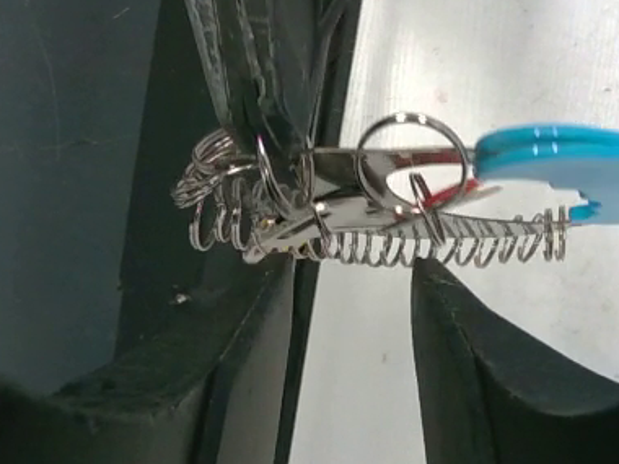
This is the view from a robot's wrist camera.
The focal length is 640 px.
I need the actual distance from pixel (118, 205) to pixel (518, 323), not the on-screen one. (Unit: cm) No need to be exact.
=> 31
Compute the norm of the vector from pixel (610, 139) to pixel (448, 28). (Unit: cm) No need to be exact.
=> 32
What's the camera depth reading for pixel (518, 323), in cm? No need to be exact.
=> 42
Depth estimate for pixel (390, 319), please. (Unit: cm) No need to be exact.
=> 45
the camera and pixel (313, 391) more than 20 cm apart?
=> Yes
Depth to pixel (118, 205), please. (Unit: cm) No need to be exact.
=> 51
which is deeper pixel (610, 139) or pixel (124, 370)
=> pixel (610, 139)
Is it more than 30 cm from the camera to pixel (448, 28)?
=> Yes
